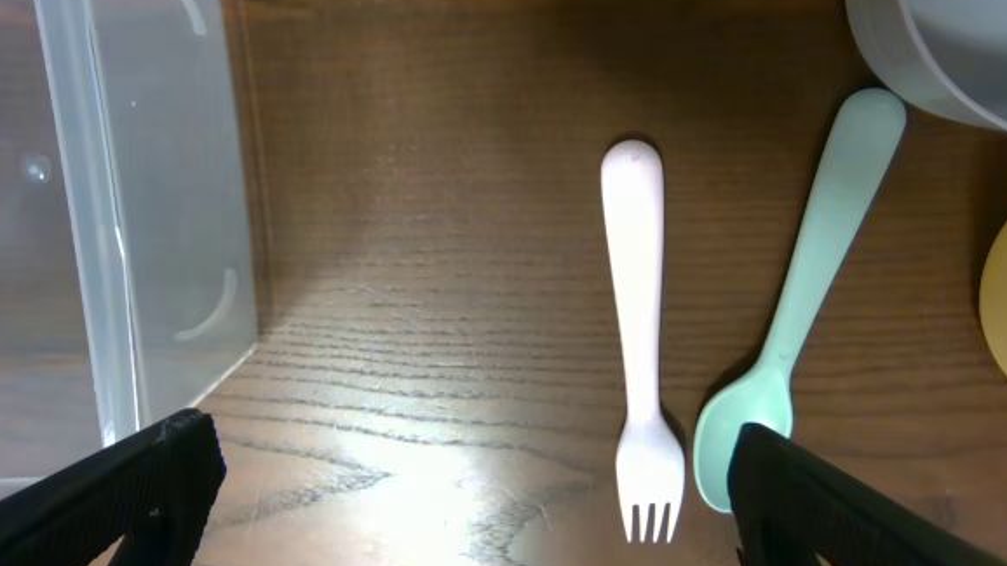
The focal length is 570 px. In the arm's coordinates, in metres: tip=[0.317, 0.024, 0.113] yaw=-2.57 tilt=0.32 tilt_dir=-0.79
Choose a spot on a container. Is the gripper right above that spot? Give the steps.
Container: at (86, 300)
Going straight down, the gripper lands at: (490, 308)
Offset right in the image: about -0.170 m
Offset up in the image: about -0.001 m
Image right, in the arm's axes = (cos(yaw), sin(yaw)) = (cos(-2.57), sin(-2.57)) = (-0.841, -0.541)
Image up, in the arm's axes = (-sin(yaw), cos(yaw)) = (0.541, -0.841)
Move = offset right * image right + offset up * image up = -0.170 * (-0.841, -0.541) + (-0.001) * (0.541, -0.841) = (0.142, 0.093) m
Goal = tip + move = (0.317, 0.024) + (0.142, 0.093) = (0.459, 0.117) m
Length of the move = sqrt(0.142^2 + 0.093^2) = 0.170 m
Lined up (within 0.02 m)? 0.170 >= 0.02, so no
